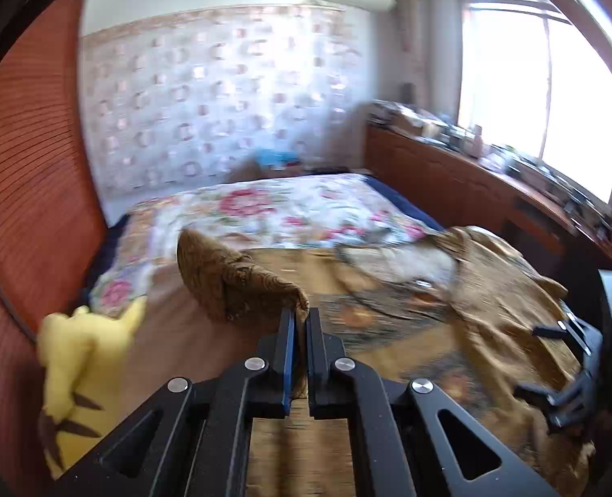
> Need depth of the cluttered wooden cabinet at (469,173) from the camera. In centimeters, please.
124.6 centimeters
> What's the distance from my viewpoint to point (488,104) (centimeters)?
130.7 centimeters
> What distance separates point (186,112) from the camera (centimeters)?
152.8 centimeters
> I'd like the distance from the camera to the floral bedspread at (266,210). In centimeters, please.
109.2 centimeters
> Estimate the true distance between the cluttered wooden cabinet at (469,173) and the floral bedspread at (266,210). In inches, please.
48.1 inches
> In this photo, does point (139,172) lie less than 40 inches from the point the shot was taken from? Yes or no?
no
